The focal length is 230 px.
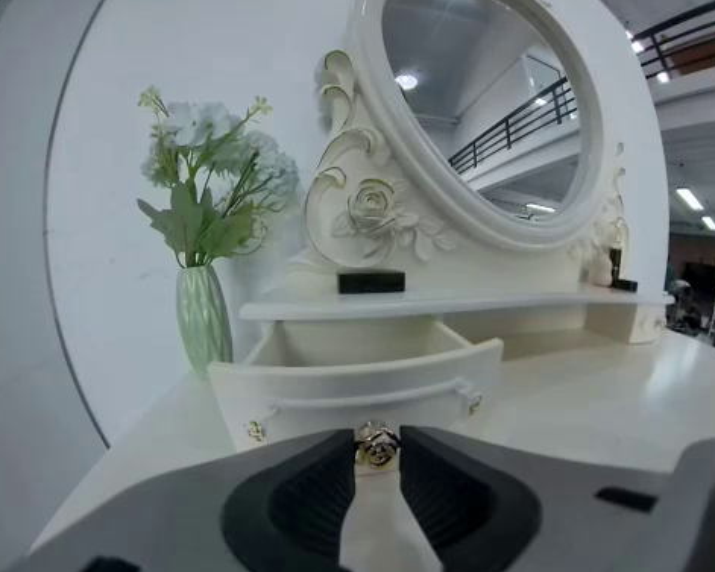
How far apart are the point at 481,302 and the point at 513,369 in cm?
11.9

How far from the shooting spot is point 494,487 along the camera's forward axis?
0.04 metres

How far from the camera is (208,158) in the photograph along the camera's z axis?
0.17 metres

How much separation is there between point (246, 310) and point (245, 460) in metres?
0.13

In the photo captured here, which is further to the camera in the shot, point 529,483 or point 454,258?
point 454,258

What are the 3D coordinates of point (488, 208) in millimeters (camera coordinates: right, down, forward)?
(178, -112, 285)

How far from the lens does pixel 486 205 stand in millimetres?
285

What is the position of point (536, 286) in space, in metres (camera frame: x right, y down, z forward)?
(0.297, -0.008, 0.319)

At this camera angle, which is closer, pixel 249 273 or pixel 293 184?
pixel 293 184

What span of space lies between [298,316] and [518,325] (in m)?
0.34

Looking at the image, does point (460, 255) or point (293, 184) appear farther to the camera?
point (460, 255)

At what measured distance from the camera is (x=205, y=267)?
8.42 inches

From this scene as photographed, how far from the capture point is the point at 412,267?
1.002ft

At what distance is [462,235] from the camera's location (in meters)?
0.30

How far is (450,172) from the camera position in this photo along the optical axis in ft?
0.90

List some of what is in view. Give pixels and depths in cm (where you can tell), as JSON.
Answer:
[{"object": "drawer", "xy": [355, 380]}, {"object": "shelf", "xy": [462, 299], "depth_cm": 17.9}]

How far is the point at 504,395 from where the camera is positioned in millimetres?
182

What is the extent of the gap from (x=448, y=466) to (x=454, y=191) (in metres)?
0.30
